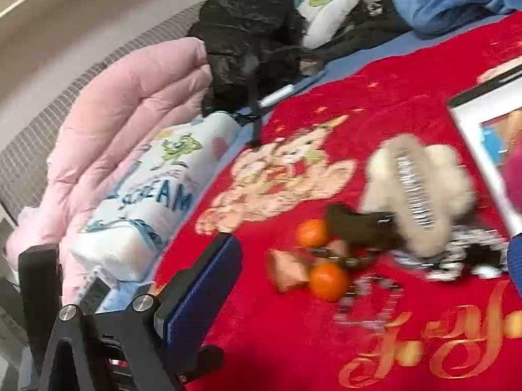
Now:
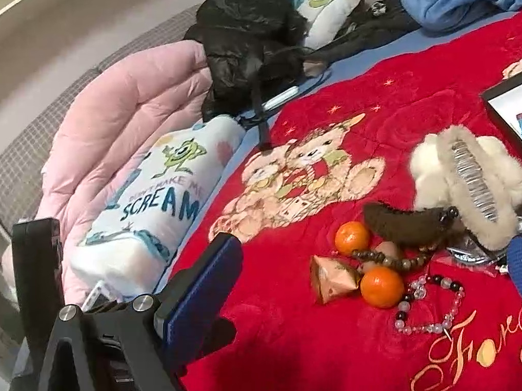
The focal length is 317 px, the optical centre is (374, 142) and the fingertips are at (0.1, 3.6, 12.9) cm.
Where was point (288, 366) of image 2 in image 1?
[246, 349]
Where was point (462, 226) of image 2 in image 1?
[399, 231]
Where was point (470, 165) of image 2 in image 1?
[414, 173]
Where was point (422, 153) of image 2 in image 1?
[375, 159]
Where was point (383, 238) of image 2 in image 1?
[337, 237]
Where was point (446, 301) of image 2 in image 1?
[382, 300]
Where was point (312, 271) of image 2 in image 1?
[268, 263]
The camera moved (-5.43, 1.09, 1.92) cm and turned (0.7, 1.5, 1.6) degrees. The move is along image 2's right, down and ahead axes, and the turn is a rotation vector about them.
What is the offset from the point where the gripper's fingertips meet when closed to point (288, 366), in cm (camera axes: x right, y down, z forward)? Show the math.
Same point in image 1: (246, 349)
Lens distortion: too large to triangulate
Depth by eye ~ 24.2 cm
Right of the camera ~ -8.3 cm
Down from the camera ~ 21.8 cm
Offset = (right, down, depth) - fingertips = (-8.3, 21.8, 24.2) - (0.1, 3.6, 12.9) = (-8.4, 18.2, 11.3) cm
Between the fingers? no
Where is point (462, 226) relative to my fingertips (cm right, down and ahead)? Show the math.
Same point in image 1: (399, 231)
Lens distortion: small
Without the rotation = (399, 231) rotated by (-0.7, -1.5, -1.6) degrees = (393, 234)
Parallax in x = 393 - 462 = -69 px
Pixels from centre = 393 - 374 = 19 px
Depth = (focal length * move right - pixels from centre * move ahead) / parallax = (317 * (-5.43) - 19 * 1.92) / (-69) = (-1721.31 - 36.48) / (-69) = -1757.79 / (-69) = 25.5 cm
Right of the camera ~ 7.5 cm
Down from the camera ~ 7.1 cm
Offset = (right, down, depth) - fingertips = (7.5, 7.1, 25.5) - (0.1, 3.6, 12.9) = (7.4, 3.5, 12.6) cm
Between the fingers? no
